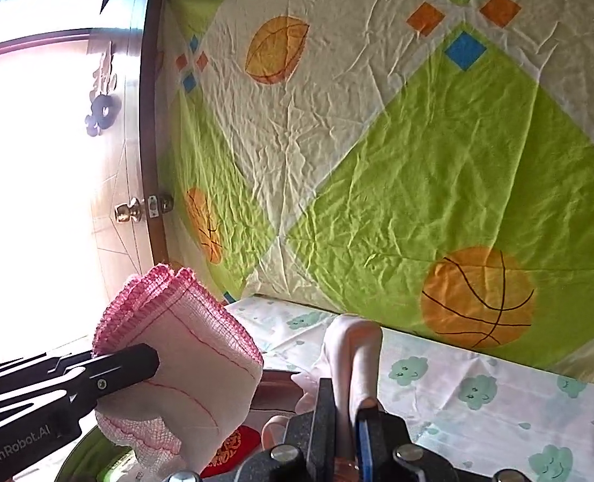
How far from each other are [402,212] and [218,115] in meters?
0.410

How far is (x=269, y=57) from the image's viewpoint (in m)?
0.481

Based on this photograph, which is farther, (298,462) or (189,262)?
(189,262)

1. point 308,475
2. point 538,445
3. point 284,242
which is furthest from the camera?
point 284,242

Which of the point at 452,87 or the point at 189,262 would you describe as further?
the point at 189,262

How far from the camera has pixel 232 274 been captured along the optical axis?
68.6 cm

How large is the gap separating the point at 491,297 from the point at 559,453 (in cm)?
19.4

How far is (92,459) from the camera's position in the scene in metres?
0.191

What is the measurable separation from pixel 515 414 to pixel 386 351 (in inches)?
7.67

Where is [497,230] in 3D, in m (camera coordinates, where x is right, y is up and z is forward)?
(0.210, 0.019, 0.305)

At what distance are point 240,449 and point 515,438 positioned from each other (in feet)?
0.838

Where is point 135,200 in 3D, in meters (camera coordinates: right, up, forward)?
(-0.425, 0.121, 0.793)

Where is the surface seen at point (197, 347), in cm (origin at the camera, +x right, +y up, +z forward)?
(-5.9, -5.9, 18.0)

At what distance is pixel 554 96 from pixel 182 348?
1.262ft

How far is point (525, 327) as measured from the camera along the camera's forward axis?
0.308 m

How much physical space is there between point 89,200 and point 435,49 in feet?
4.447

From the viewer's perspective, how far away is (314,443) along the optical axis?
76 millimetres

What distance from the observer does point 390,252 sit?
40.9 cm

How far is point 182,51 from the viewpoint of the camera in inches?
25.91

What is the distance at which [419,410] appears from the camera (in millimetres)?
285

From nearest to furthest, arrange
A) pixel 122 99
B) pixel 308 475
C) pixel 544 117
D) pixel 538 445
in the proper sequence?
pixel 308 475
pixel 538 445
pixel 544 117
pixel 122 99

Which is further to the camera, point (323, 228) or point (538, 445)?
point (323, 228)

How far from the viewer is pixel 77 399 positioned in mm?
100
